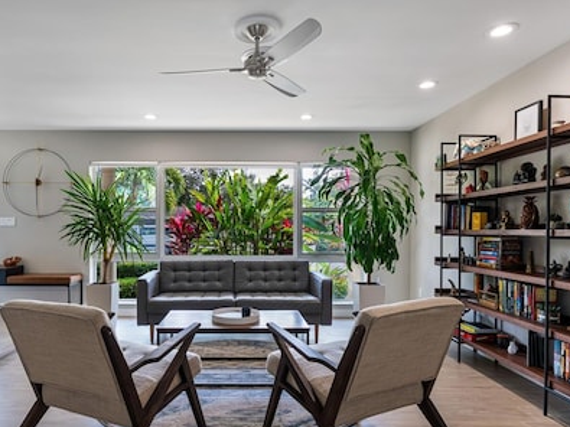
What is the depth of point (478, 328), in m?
3.715
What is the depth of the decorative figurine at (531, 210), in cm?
314.2
